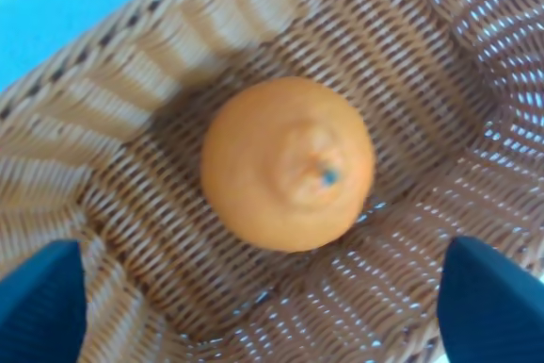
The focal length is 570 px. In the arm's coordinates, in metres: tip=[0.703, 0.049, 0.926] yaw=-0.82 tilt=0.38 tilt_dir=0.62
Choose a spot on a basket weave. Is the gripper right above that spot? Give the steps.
Basket weave: at (408, 9)
Spot straight below the gripper: (239, 201)
Error right in the picture ≈ 0.096 m
Error up in the picture ≈ 0.096 m
Picture right, in the arm's axes = (cos(yaw), sin(yaw)) = (cos(-0.82), sin(-0.82)) = (0.682, -0.731)
Picture up, in the arm's axes = (-sin(yaw), cos(yaw)) = (0.731, 0.682)
Move = error right · picture right + error up · picture up = 0.096 · (0.682, -0.731) + 0.096 · (0.731, 0.682) = (0.136, -0.005) m
Goal = tip + move = (0.703, 0.049) + (0.136, -0.005) = (0.839, 0.044) m
Length of the move = √(0.136² + (-0.005)²) = 0.136 m
Lined up (within 0.02 m)? 0.136 ≥ 0.02, so no
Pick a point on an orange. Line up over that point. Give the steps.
Orange: at (287, 157)
Spot straight below the gripper: (239, 201)
Error right in the picture ≈ 0.020 m
Error up in the picture ≈ 0.020 m
Picture right, in the arm's axes = (cos(yaw), sin(yaw)) = (cos(-0.82), sin(-0.82)) = (0.682, -0.731)
Picture up, in the arm's axes = (-sin(yaw), cos(yaw)) = (0.731, 0.682)
Move = error right · picture right + error up · picture up = 0.020 · (0.682, -0.731) + 0.020 · (0.731, 0.682) = (0.028, -0.001) m
Goal = tip + move = (0.703, 0.049) + (0.028, -0.001) = (0.731, 0.048) m
Length of the move = √(0.028² + (-0.001)²) = 0.028 m
Lined up before the move (within 0.02 m)? 0.028 ≥ 0.02, so no
